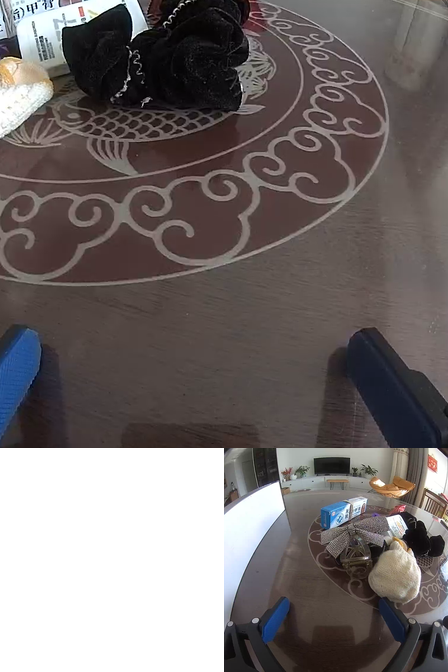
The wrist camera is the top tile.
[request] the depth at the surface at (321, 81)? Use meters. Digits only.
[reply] 0.217
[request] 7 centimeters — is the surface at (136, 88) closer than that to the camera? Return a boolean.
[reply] False
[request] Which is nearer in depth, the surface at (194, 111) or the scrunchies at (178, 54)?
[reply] scrunchies at (178, 54)
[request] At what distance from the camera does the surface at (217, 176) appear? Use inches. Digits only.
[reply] 6.3
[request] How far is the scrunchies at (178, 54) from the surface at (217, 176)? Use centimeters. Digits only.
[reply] 5.8
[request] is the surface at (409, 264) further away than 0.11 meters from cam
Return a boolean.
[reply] True
